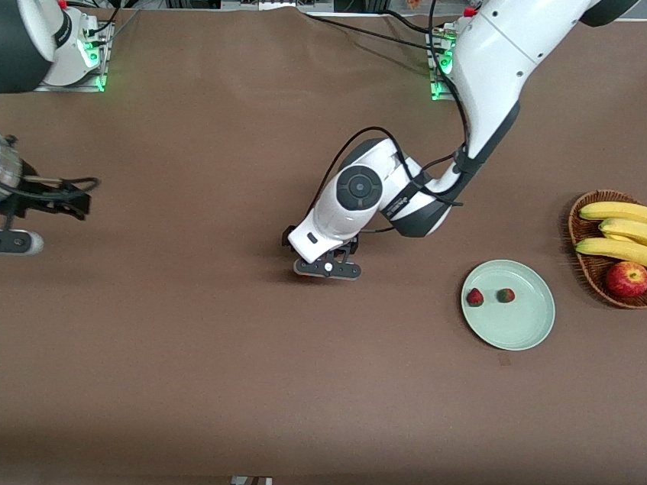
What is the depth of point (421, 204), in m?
0.77
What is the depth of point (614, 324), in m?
1.07
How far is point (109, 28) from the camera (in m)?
1.31
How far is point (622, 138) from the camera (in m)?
1.21
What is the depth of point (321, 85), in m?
1.25
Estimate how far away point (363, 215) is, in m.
0.74
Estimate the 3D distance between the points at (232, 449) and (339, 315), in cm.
35.1
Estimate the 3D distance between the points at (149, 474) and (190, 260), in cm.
44.5
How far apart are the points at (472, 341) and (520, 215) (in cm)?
33.0
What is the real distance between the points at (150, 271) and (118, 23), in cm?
69.5
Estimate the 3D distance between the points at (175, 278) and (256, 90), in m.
0.52
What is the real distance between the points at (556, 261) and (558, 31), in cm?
63.2
